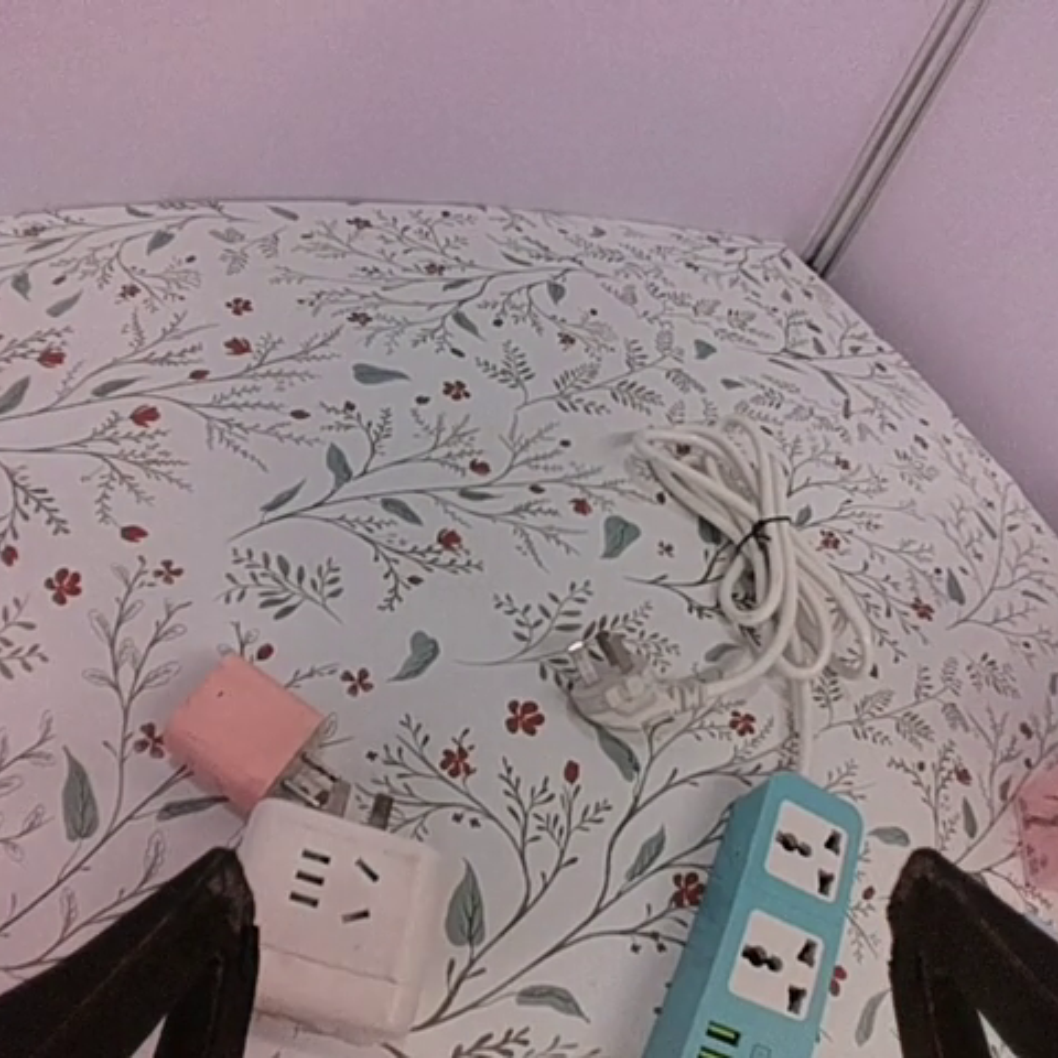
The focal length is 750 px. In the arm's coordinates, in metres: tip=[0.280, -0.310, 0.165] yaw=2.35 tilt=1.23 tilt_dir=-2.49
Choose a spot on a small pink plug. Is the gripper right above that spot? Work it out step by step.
Small pink plug: pixel (245, 732)
Spot straight below the gripper: (422, 996)
Error right in the image ≈ -0.063 m
Error up in the image ≈ 0.080 m
Image right, in the arm's axes = (cos(yaw), sin(yaw)) = (cos(2.35), sin(2.35)) = (-0.703, 0.711)
Image up, in the arm's axes = (-sin(yaw), cos(yaw)) = (-0.711, -0.703)
Move = error right · image right + error up · image up = -0.063 · (-0.703, 0.711) + 0.080 · (-0.711, -0.703) = (-0.013, -0.101) m
Goal = tip + move = (0.280, -0.310) + (-0.013, -0.101) = (0.267, -0.411) m
Length of the move = √((-0.013)² + (-0.101)²) = 0.102 m
Lined up (within 0.02 m)? 0.102 ≥ 0.02, so no
